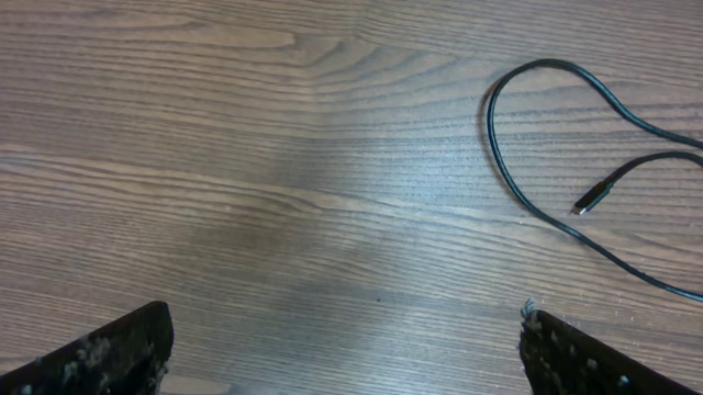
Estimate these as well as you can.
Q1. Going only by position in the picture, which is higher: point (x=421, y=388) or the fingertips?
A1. The fingertips are higher in the picture.

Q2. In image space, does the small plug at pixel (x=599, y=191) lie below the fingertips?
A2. No.

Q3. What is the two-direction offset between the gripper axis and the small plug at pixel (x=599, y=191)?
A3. It's 7.7 in right and 1.8 in down.

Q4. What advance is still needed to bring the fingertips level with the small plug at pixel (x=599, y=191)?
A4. About 7.2 in, forward only.

